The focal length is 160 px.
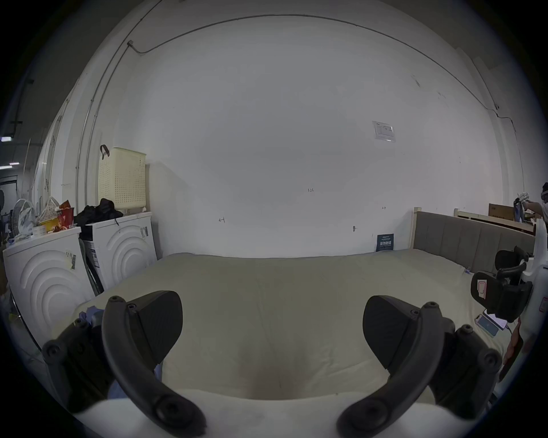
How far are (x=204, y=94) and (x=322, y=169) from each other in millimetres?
1170

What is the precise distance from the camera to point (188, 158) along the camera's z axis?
3.624 ft

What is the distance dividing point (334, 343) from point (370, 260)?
743 millimetres

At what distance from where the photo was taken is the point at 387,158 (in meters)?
1.041

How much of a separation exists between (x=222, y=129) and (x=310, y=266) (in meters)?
1.157

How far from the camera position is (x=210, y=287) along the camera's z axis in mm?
696

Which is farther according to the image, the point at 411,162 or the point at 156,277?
the point at 411,162

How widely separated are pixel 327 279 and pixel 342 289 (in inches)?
4.51

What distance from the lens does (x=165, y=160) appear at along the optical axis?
1110 mm

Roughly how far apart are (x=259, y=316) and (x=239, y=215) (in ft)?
2.519

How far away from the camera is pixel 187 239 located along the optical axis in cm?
118.6

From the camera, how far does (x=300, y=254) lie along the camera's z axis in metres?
1.162

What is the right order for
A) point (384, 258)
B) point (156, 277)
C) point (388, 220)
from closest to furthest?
point (156, 277), point (384, 258), point (388, 220)

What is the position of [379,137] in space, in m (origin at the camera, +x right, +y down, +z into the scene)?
(0.851, -0.672, 1.020)

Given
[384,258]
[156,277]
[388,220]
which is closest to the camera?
[156,277]

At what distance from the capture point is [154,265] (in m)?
0.881

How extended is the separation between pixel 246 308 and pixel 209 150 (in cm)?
108.9

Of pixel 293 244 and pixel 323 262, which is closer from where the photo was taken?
pixel 323 262

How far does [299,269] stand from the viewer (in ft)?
2.973

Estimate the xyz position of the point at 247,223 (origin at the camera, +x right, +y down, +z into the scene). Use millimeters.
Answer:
(-190, 30, 1150)

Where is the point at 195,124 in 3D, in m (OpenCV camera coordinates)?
(-0.640, -0.771, 1.064)

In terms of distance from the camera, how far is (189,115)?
41.39 inches
